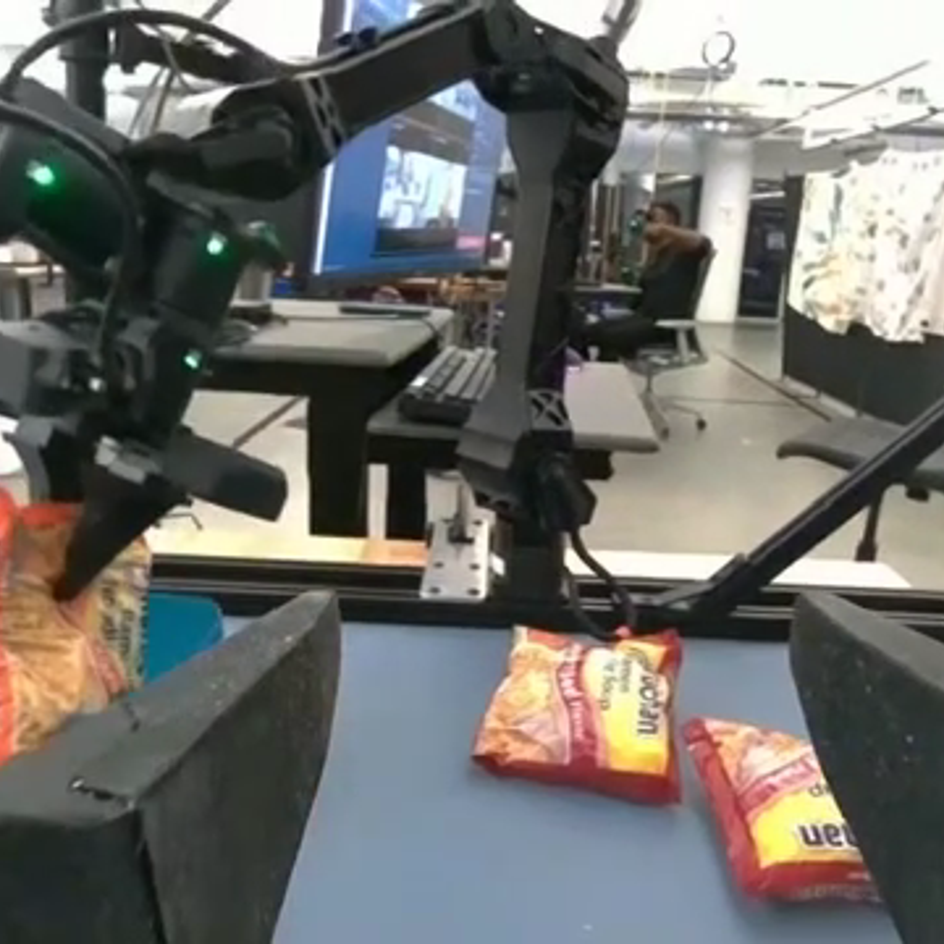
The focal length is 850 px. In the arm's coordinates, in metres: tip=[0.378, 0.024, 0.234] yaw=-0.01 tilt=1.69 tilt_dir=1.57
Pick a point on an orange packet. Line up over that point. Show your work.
Orange packet: pixel (575, 730)
Spot straight below the gripper: below the picture
Error right in the picture ≈ 0.042 m
Error up in the picture ≈ 0.321 m
Picture right, in the arm's axes = (cos(yaw), sin(yaw)) = (cos(-0.01), sin(-0.01)) = (1.000, -0.010)
Picture up, in the arm's axes = (-sin(yaw), cos(yaw)) = (0.010, 1.000)
Move = error right · picture right + error up · picture up = 0.042 · (1.000, -0.010) + 0.321 · (0.010, 1.000) = (0.045, 0.321) m
Target = tip + move = (0.378, 0.024) + (0.045, 0.321) = (0.423, 0.345) m
Distance to move = √(0.045² + 0.321²) = 0.324 m
Lined up before the move (within 0.02 m)? 0.324 ≥ 0.02, so no
